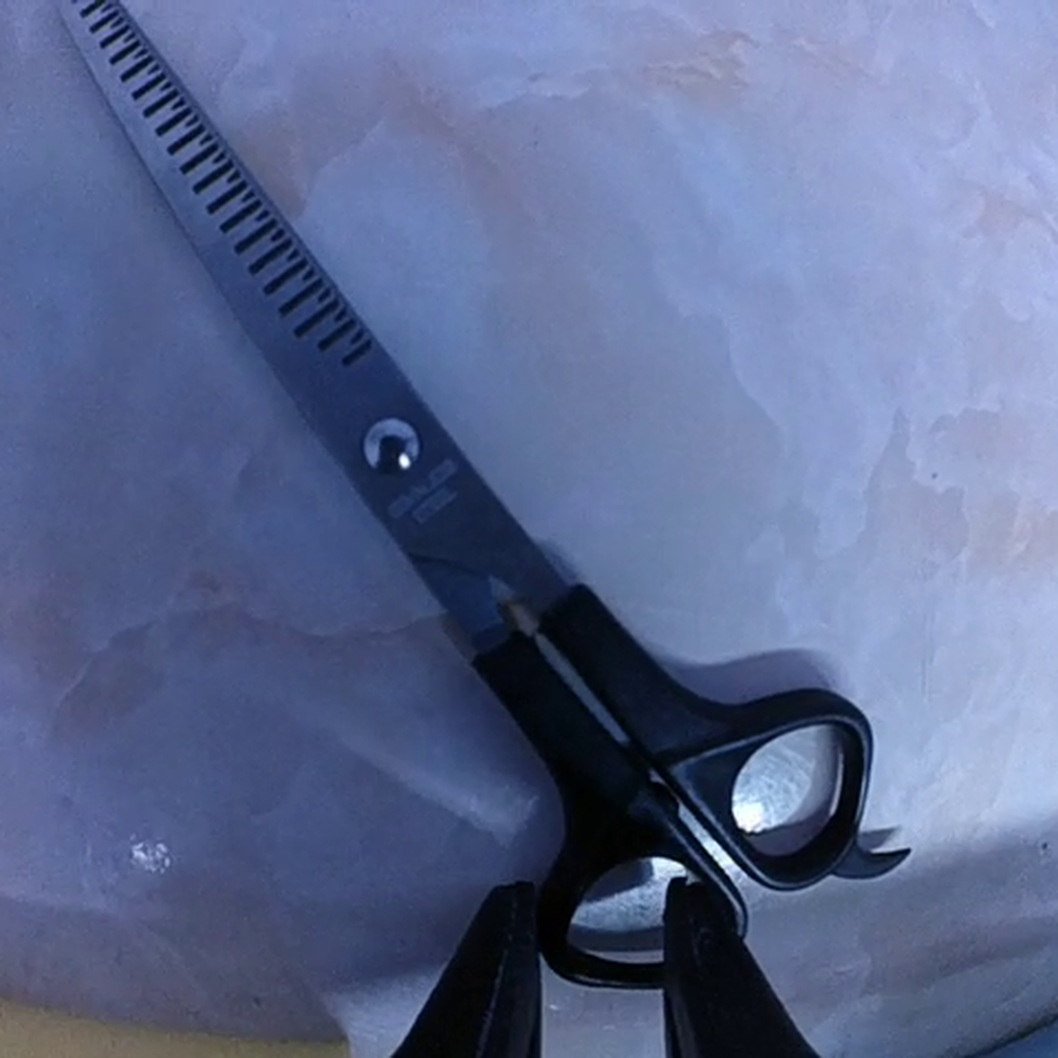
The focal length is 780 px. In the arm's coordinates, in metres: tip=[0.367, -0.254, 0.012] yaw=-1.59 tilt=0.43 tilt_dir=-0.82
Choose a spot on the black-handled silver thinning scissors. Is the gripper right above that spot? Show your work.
Black-handled silver thinning scissors: pixel (635, 792)
Going straight down, the gripper lands at: (595, 907)
Gap right in the picture ≈ 0.005 m
Gap up in the picture ≈ 0.018 m
Picture right, in the arm's axes = (cos(yaw), sin(yaw)) = (cos(-1.59), sin(-1.59)) = (-0.019, -1.000)
Picture up, in the arm's axes = (-sin(yaw), cos(yaw)) = (1.000, -0.019)
Move = gap right × picture right + gap up × picture up = 0.005 × (-0.019, -1.000) + 0.018 × (1.000, -0.019) = (0.018, -0.005) m
Goal = tip + move = (0.367, -0.254) + (0.018, -0.005) = (0.385, -0.259) m
Length of the move = √(0.018² + (-0.005)²) = 0.019 m
Lined up (within 0.02 m)? 0.019 < 0.02, so yes
